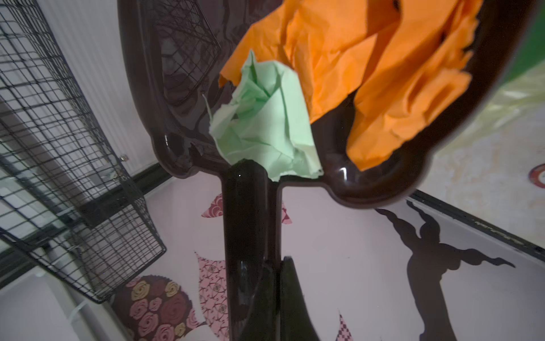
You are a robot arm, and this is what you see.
So how far away from us is the spot at (211, 296) in this picture? about 27.5 centimetres
Quick check: how far is the spot at (458, 296) from the spot at (155, 270)? about 48.2 centimetres
How far is the spot at (470, 331) from me, looking through this camera? about 27.7 centimetres
which one closer to camera, the spot at (458, 296) or the spot at (67, 70)? the spot at (67, 70)
depth of the spot at (155, 270) about 28.9 centimetres
